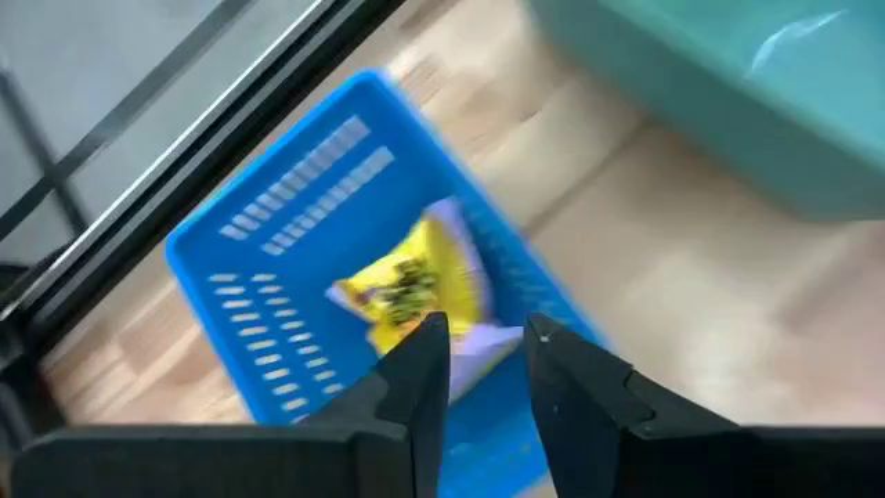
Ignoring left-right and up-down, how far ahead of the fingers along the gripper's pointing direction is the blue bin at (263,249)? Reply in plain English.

Along where the gripper points, the separation between its tips and the blue bin at (263,249) is 10.2cm.

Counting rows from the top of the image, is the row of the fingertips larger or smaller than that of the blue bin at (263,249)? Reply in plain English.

The row number is larger for the fingertips.

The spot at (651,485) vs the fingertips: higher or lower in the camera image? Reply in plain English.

In the camera image, the spot at (651,485) appears lower than the fingertips.

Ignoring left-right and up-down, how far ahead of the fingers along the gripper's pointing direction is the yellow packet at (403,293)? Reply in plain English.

Along where the gripper points, the separation between its tips and the yellow packet at (403,293) is 7.2cm.

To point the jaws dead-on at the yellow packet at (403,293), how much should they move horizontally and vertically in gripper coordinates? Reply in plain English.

To center the yellow packet at (403,293) on the tool axis, the gripper moves 2.8cm left and 2.4cm down.

